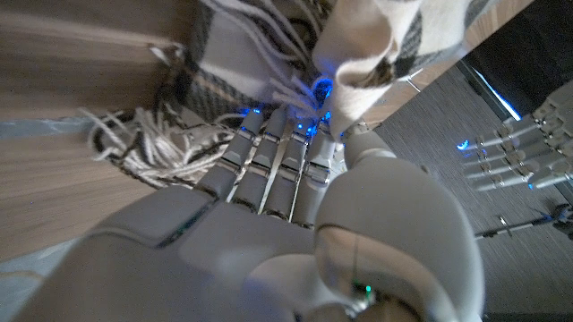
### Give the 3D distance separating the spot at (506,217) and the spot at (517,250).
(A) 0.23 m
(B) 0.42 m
(A)

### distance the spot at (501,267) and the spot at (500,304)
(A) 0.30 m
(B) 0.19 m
(A)

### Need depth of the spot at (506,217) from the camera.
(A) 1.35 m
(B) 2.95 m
(A)

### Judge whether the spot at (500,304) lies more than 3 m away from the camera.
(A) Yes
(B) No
(B)

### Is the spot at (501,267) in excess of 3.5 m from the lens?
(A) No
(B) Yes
(A)

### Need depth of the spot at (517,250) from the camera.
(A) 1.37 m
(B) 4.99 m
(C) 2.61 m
(A)

